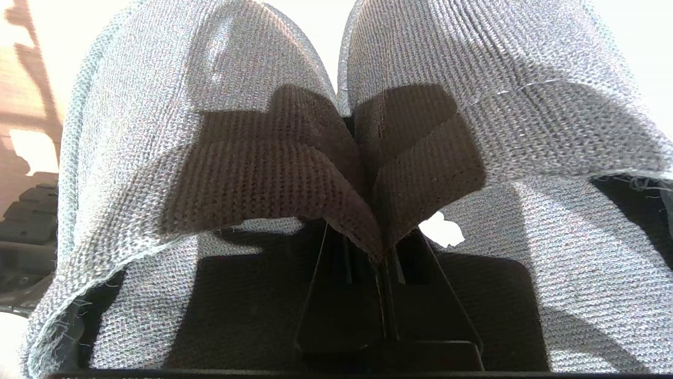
Input: I need the actual distance from pixel (x=42, y=40) to pixel (x=656, y=78), not the on-screen one.
[a] 37.0 cm [b] 71.1 cm
Output: b
Input: Find out if pixel (x=44, y=203) is farther than 20 cm from the camera
[a] Yes [b] No
Output: a
Input: Pixel (x=34, y=166): more than 30 cm from the lens or not?
[a] Yes [b] No
Output: a
Input: Depth of pixel (x=42, y=40) from the viewer?
[a] 18.2 cm [b] 8.5 cm [c] 39.0 cm
Output: c
Input: the depth at pixel (x=328, y=41)?
[a] 37.9 cm [b] 19.1 cm [c] 75.4 cm
Output: a
